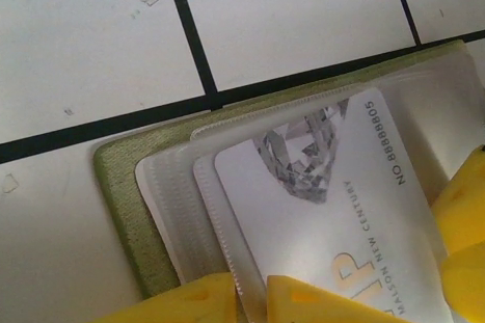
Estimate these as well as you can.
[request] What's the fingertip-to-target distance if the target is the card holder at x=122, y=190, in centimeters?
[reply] The card holder at x=122, y=190 is 3.7 cm away.
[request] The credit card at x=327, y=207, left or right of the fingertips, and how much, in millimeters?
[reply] 20 mm right to line up with the credit card at x=327, y=207.
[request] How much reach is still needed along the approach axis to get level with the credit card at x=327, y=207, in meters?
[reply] Close to 0.019 m.
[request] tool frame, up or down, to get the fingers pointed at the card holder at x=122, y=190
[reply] In the gripper frame, pointing straight at the card holder at x=122, y=190 requires the gripper to move up.
